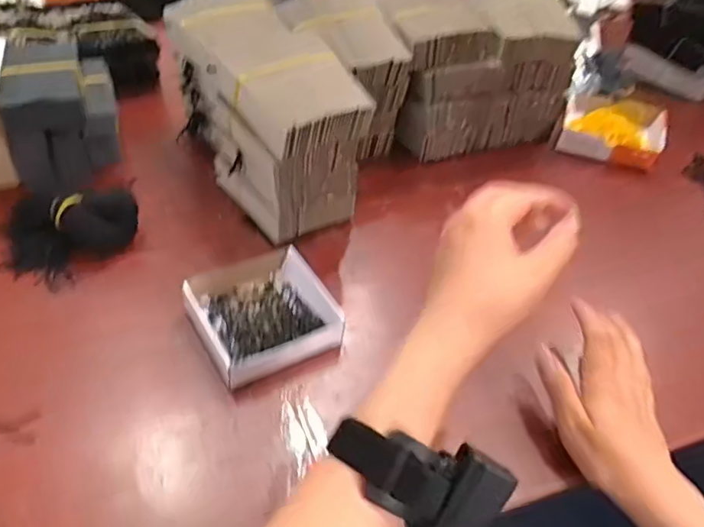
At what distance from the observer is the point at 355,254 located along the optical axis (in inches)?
21.14

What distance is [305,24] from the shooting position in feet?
1.908

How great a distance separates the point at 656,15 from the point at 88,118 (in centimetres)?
81.2

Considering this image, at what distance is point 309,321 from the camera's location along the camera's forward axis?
0.455 m

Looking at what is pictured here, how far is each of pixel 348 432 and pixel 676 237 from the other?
0.575m

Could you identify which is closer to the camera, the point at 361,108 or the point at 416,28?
the point at 361,108

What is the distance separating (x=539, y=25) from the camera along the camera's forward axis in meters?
0.632

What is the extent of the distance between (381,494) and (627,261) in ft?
2.012

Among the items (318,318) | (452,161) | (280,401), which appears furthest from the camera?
(452,161)

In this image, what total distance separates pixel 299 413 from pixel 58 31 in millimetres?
601

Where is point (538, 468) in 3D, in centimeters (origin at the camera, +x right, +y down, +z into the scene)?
(12.9, 14.6, 39.6)

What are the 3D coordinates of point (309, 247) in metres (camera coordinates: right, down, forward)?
(-0.045, -0.015, 0.530)

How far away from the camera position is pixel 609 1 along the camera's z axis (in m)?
1.165

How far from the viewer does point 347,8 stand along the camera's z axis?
0.603 metres

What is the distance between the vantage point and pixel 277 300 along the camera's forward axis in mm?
473

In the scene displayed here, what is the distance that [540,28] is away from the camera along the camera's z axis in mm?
629

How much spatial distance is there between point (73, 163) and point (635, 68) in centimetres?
83.5

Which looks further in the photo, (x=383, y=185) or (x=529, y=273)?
(x=383, y=185)

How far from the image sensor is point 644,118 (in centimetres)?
76.0

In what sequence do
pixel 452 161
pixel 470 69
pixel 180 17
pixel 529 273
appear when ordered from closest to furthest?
pixel 529 273 → pixel 180 17 → pixel 470 69 → pixel 452 161

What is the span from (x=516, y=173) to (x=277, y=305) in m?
0.412

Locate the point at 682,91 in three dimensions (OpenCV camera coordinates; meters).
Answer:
(0.485, -0.255, 0.884)
